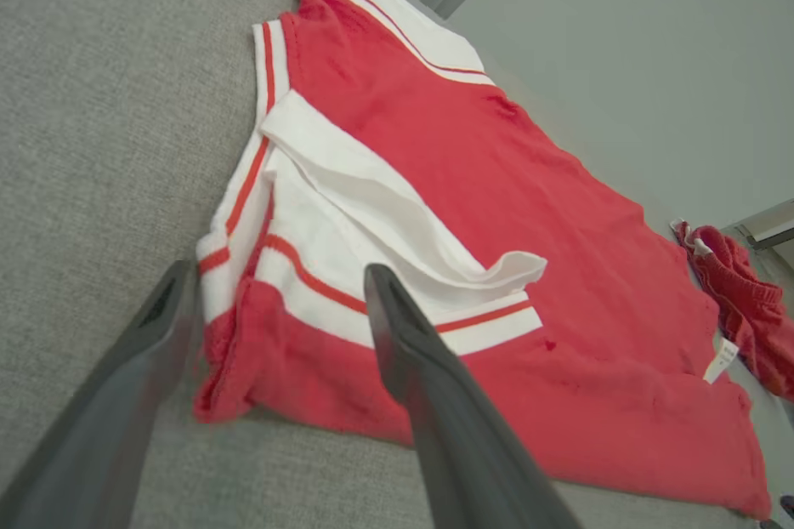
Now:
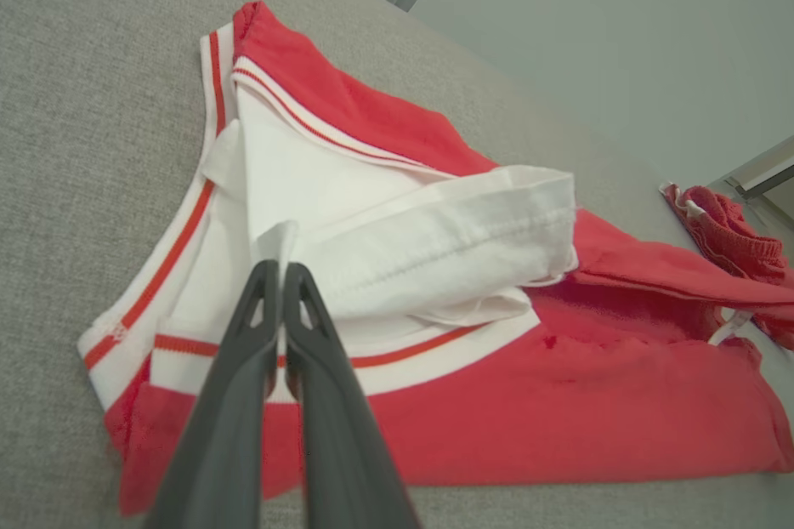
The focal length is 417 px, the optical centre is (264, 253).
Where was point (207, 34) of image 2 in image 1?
[261, 21]
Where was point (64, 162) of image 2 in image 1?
[127, 121]
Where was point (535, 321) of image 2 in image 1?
[538, 324]
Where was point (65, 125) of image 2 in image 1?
[130, 87]
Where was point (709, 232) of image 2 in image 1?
[713, 272]
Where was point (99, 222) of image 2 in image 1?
[155, 179]
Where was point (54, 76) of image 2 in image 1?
[124, 40]
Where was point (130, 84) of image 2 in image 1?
[190, 57]
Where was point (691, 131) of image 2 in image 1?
[710, 174]
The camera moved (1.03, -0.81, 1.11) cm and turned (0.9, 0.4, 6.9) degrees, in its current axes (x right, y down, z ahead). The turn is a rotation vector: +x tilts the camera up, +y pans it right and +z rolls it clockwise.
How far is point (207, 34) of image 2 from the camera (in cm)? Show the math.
In image 1: (261, 21)
Lens distortion: small
Without the rotation = (261, 21) rotated by (-0.9, -0.4, -6.9) degrees = (231, 32)
Parallax in x = 231 - 207 = 24 px
Pixels from centre = 231 - 264 = -33 px
Depth = (focal length * move right - pixels from centre * move ahead) / parallax = (417 * 1.03 - (-33) * 1.11) / 24 = (429.51 - (-36.63)) / 24 = 466.14 / 24 = 19.4 cm
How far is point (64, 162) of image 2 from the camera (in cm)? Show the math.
In image 1: (127, 121)
Lens distortion: small
Without the rotation = (127, 121) rotated by (-0.9, -0.4, -6.9) degrees = (110, 145)
Parallax in x = 110 - 64 = 46 px
Pixels from centre = 110 - 264 = -154 px
Depth = (focal length * move right - pixels from centre * move ahead) / parallax = (417 * 1.03 - (-154) * 1.11) / 46 = (429.51 - (-170.94)) / 46 = 600.45 / 46 = 13.1 cm
